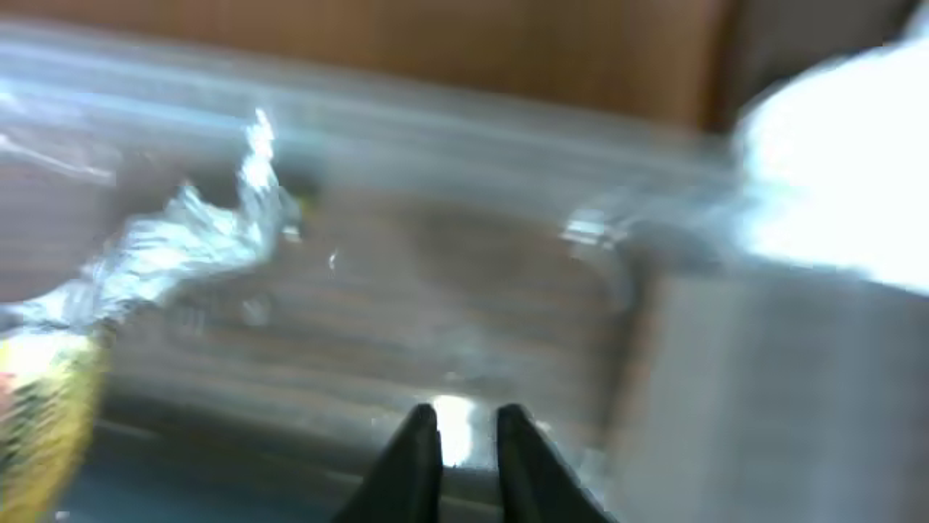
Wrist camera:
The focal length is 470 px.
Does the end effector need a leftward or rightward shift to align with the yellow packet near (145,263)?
Left.
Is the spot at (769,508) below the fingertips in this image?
Yes.
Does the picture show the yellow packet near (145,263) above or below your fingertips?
Above.
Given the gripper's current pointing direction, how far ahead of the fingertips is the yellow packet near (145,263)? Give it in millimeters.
102 mm.
